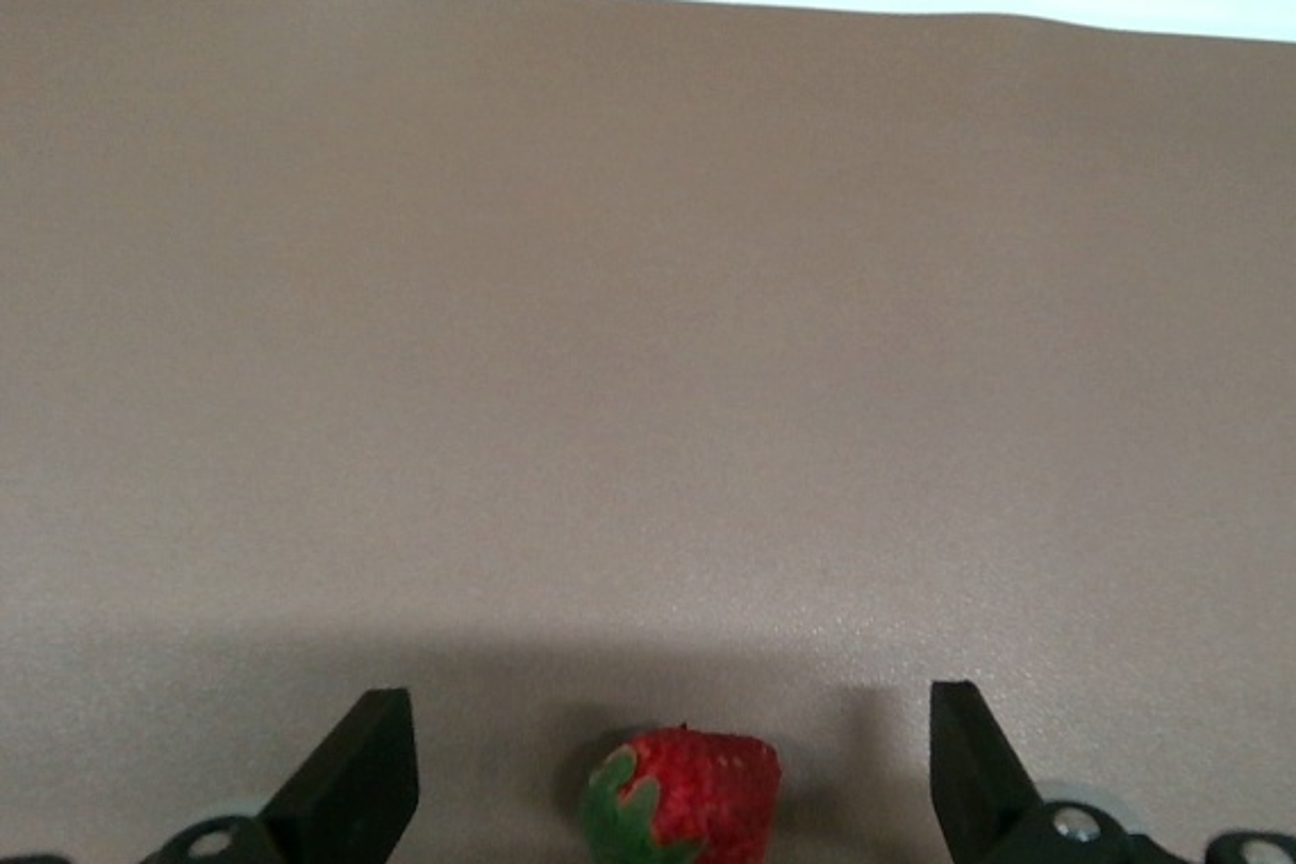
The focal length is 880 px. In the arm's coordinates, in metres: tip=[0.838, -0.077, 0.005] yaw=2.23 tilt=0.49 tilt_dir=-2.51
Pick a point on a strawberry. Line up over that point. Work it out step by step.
Strawberry: at (678, 803)
Going straight down, the gripper lands at: (677, 713)
Error right in the picture ≈ 0.001 m
Error up in the picture ≈ -0.015 m
Picture right, in the arm's axes = (cos(yaw), sin(yaw)) = (cos(2.23), sin(2.23)) = (-0.612, 0.790)
Picture up, in the arm's axes = (-sin(yaw), cos(yaw)) = (-0.790, -0.612)
Move = error right × picture right + error up × picture up = 0.001 × (-0.612, 0.790) + (-0.015) × (-0.790, -0.612) = (0.011, 0.010) m
Goal = tip + move = (0.838, -0.077) + (0.011, 0.010) = (0.849, -0.067) m
Distance to move = √(0.011² + 0.010²) = 0.015 m
Already lined up (within 0.02 m)? 0.015 < 0.02, so yes
